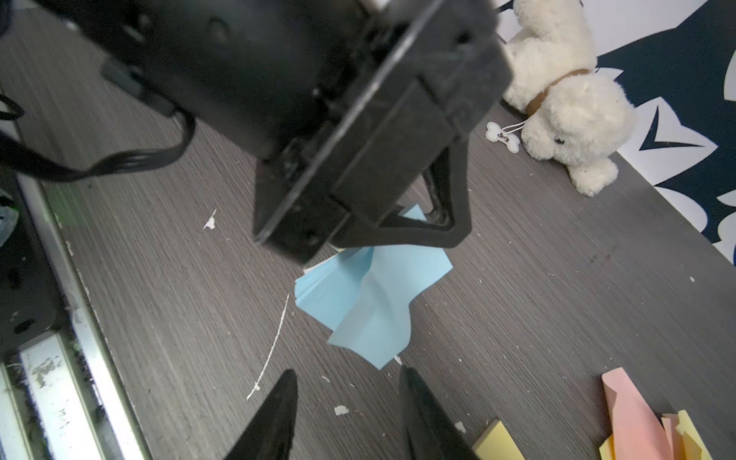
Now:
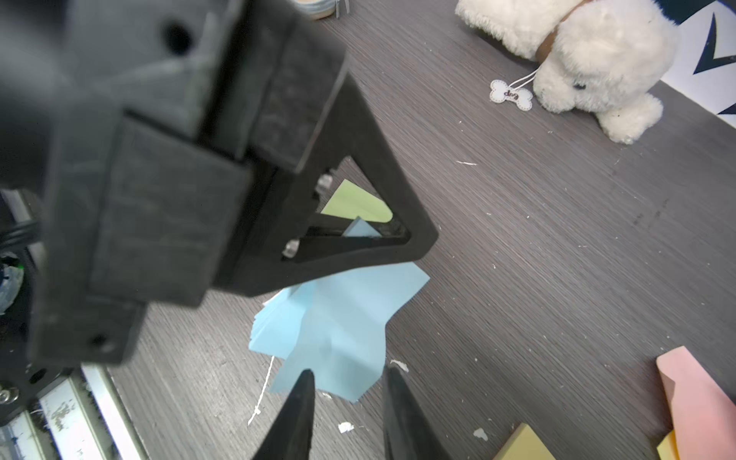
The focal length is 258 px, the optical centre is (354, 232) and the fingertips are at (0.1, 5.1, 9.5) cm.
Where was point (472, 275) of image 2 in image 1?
[462, 286]
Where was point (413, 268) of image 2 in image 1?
[439, 259]
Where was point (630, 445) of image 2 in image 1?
[577, 445]
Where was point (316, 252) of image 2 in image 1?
[385, 223]
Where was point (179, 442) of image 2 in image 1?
[174, 411]
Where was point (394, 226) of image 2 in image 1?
[435, 217]
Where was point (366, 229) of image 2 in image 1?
[419, 214]
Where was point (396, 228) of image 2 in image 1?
[437, 218]
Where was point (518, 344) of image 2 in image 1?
[495, 350]
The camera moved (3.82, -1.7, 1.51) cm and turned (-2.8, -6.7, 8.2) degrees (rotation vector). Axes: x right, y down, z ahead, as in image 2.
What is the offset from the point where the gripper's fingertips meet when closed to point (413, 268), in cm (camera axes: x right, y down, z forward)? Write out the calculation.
Same point in image 1: (439, 259)
Lens distortion: small
Without the rotation = (439, 259) rotated by (2.8, 6.7, -8.2) degrees = (476, 232)
Disparity in x = 476 − 413 = 63 px
Pixels from centre = 476 − 354 = 122 px
Depth = (focal length × move right − pixels from centre × move ahead) / disparity = (258 × 3.82 − 122 × 1.51) / 63 = (985.56 − 184.22) / 63 = 801.34 / 63 = 12.7 cm
Right of the camera ≈ 2.9 cm
Down from the camera ≈ 1.6 cm
Offset = (right, down, depth) − fingertips = (2.9, 1.6, 12.7) − (0.1, 5.1, 9.5) = (2.8, -3.5, 3.2) cm
Between the fingers? no
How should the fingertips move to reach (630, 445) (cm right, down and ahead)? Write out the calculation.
Same point in image 1: (577, 445)
Lens distortion: small
Without the rotation = (577, 445) rotated by (2.8, 6.7, -8.2) degrees = (657, 411)
Disparity in y = 411 − 445 = -34 px
Pixels from centre = 411 − 232 = 179 px
Depth = (focal length × move down − pixels from centre × move ahead) / disparity = (258 × (-1.7) − 179 × 1.51) / (-34) = (-438.6 − 270.29) / (-34) = -708.89 / (-34) = 20.8 cm
Right of the camera ≈ 22.3 cm
Down from the camera ≈ 16.0 cm
Offset = (right, down, depth) − fingertips = (22.3, 16.0, 20.8) − (0.1, 5.1, 9.5) = (22.2, 10.9, 11.3) cm
Between the fingers? no
